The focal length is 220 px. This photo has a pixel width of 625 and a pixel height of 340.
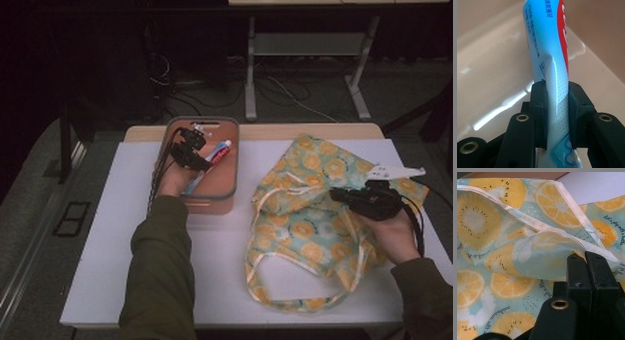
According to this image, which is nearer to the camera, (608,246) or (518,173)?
(608,246)

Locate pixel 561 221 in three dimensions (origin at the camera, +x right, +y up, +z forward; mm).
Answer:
(18, 30, 191)

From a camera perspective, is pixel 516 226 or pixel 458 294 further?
pixel 458 294

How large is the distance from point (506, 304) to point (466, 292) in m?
0.05

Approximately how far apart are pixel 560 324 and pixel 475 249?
16.9 centimetres

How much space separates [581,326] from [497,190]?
0.15 meters

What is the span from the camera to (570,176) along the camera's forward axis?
360 mm

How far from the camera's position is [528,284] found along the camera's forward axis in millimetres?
216

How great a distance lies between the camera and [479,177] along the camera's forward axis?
274mm

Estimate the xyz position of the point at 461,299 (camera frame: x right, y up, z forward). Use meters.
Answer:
(-0.079, -0.044, 0.227)

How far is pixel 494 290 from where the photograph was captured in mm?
224

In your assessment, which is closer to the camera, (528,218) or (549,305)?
(549,305)

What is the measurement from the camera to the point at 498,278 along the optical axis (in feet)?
0.75

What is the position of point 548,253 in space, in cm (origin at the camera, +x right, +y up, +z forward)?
(0.5, 0.2, 14.7)

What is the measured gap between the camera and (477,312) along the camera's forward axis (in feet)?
0.71

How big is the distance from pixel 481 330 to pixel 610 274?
154 mm

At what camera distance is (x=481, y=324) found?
20.7 cm

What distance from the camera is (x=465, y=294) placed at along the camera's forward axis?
0.23 metres

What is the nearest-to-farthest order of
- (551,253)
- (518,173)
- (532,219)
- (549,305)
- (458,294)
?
(549,305) → (551,253) → (532,219) → (458,294) → (518,173)

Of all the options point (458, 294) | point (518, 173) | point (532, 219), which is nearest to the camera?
point (532, 219)

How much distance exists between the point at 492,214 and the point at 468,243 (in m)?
0.04

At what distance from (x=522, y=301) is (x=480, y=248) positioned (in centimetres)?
6.5

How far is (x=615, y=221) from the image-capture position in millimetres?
262
